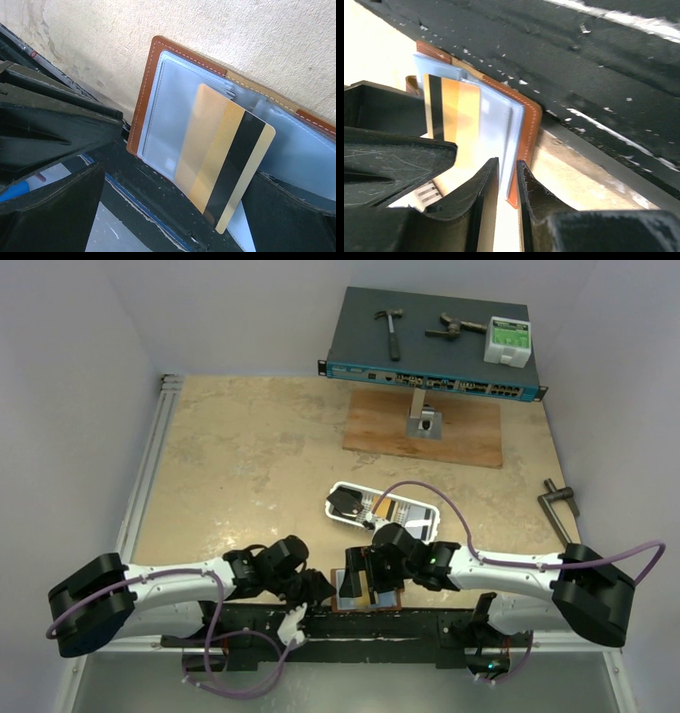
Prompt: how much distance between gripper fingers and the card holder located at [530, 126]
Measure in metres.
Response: 0.030

